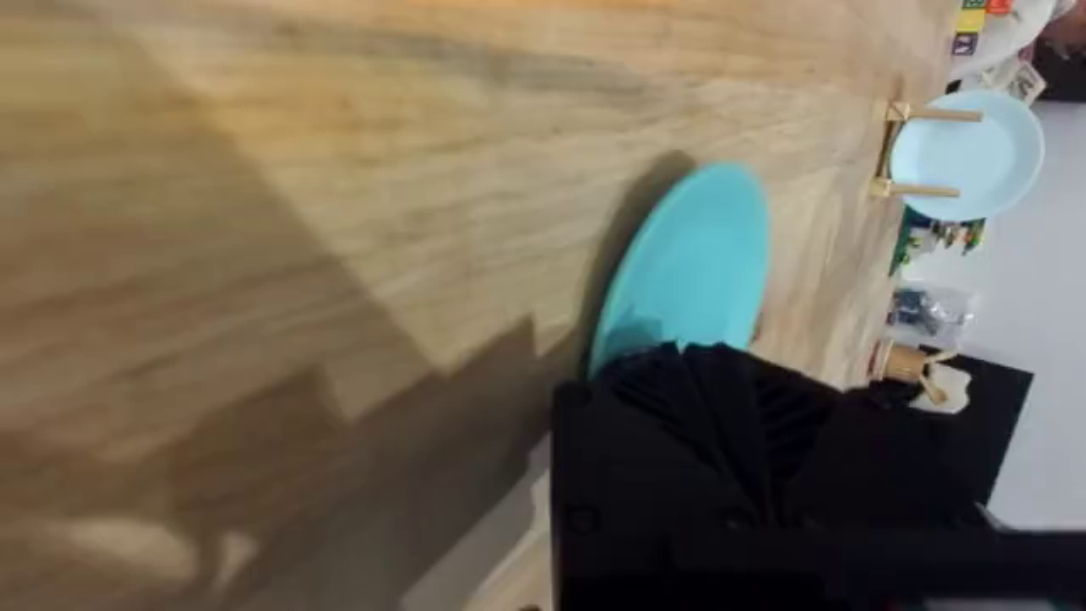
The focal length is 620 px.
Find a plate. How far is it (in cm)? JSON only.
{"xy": [978, 158], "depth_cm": 55.3}
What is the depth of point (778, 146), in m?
0.302
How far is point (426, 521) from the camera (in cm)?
14.3
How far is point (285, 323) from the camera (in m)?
0.099
